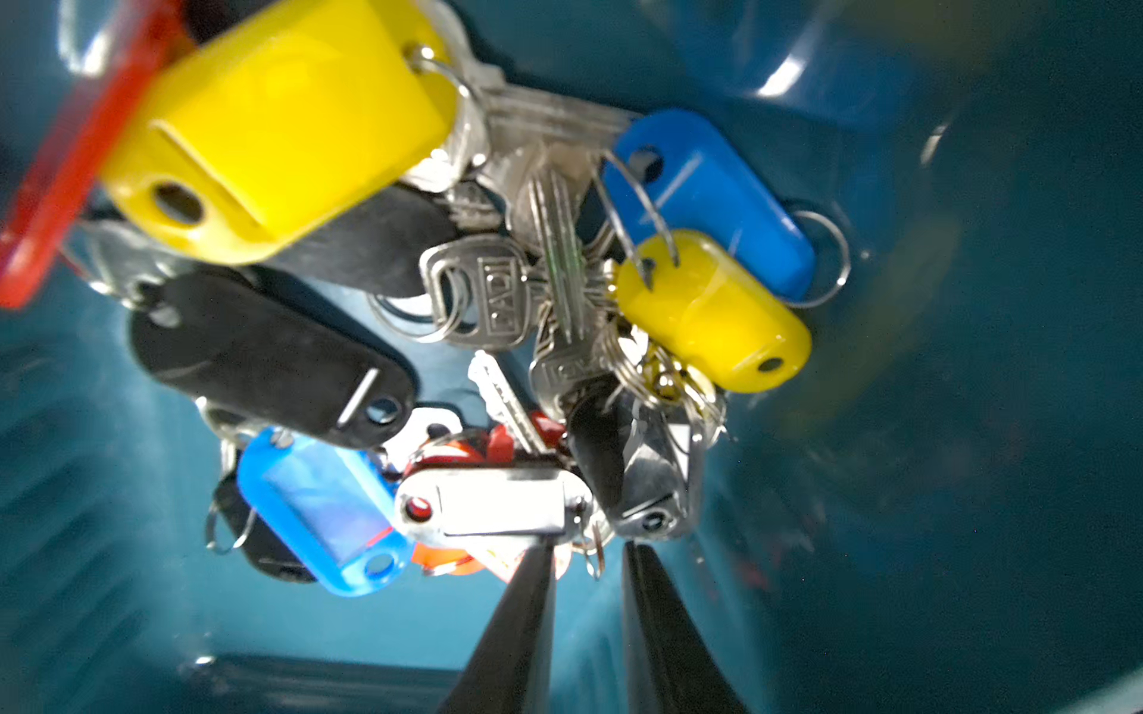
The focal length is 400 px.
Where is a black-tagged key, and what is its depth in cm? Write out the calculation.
Position in the image: (220, 343)
Opposite edges: (249, 416), (294, 312)
Size in pixels = √((294 - 249)² + (416 - 312)²) = 113 px
Real size ≈ 2.1 cm
Depth = focal length · real size / size in pixels = 400 · 2.1 / 113 = 7.4 cm
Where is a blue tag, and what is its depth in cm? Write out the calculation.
Position in the image: (708, 194)
Opposite edges: (642, 118), (796, 300)
Size in pixels = √((796 - 642)² + (300 - 118)²) = 238 px
Real size ≈ 4.5 cm
Depth = focal length · real size / size in pixels = 400 · 4.5 / 238 = 7.6 cm
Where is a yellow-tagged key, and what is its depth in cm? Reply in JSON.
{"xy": [708, 313], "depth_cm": 7.5}
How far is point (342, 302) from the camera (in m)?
0.08
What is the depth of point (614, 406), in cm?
8.4
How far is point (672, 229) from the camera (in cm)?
7.2
